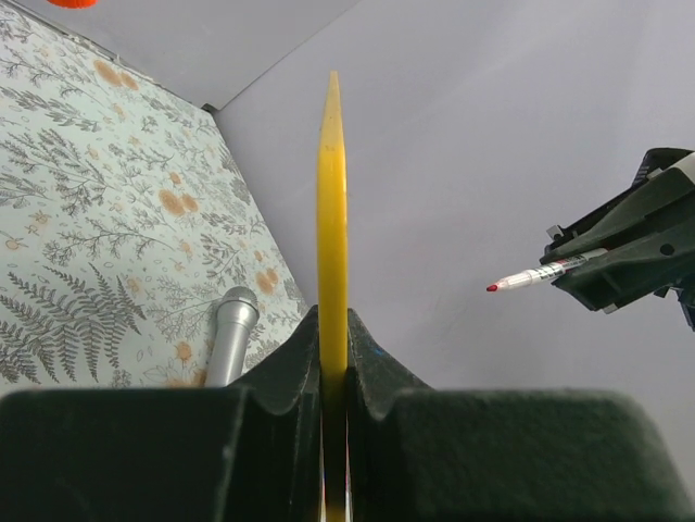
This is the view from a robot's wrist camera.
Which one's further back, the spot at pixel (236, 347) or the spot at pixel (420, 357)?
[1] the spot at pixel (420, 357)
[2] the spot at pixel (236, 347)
[1]
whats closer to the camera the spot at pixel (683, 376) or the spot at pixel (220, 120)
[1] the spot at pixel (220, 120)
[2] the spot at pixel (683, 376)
[2]
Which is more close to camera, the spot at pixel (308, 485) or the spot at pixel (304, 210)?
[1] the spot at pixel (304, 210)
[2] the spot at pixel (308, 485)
[2]
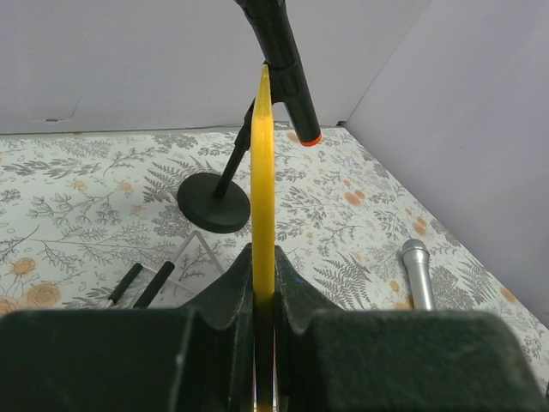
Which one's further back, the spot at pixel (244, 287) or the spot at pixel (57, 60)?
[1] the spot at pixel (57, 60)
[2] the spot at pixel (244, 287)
[1]
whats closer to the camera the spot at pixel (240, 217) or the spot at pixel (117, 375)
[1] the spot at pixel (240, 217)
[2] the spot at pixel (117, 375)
[2]
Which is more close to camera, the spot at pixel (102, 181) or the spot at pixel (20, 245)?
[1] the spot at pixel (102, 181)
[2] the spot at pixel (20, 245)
[2]
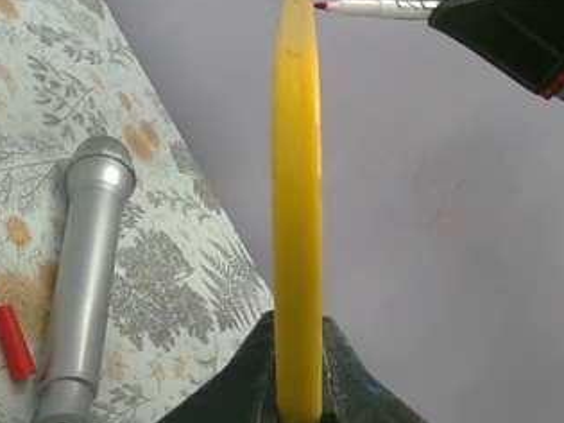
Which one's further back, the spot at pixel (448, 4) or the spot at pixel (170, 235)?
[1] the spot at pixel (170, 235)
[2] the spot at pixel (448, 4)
[1]
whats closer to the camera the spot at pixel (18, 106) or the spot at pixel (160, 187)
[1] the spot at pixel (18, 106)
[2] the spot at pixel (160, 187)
[1]
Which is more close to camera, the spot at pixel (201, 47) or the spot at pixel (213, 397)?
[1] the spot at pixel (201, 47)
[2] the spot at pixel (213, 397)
[2]
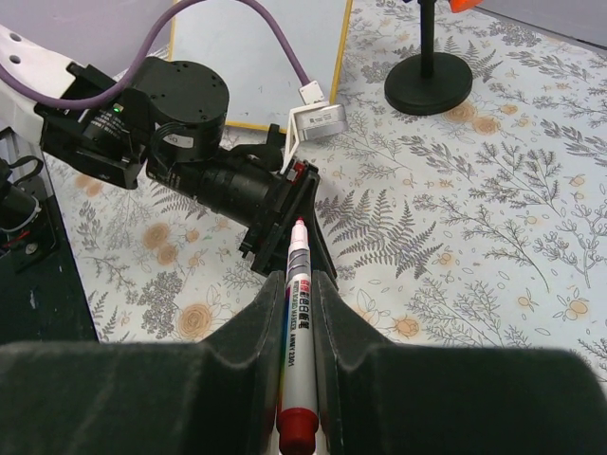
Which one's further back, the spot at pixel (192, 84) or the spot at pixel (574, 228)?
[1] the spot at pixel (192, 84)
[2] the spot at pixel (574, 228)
[2]
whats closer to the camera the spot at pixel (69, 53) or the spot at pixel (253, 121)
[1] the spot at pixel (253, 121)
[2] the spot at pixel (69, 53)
[1]
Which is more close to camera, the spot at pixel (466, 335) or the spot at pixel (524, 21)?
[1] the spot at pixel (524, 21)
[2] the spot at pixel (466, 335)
[2]
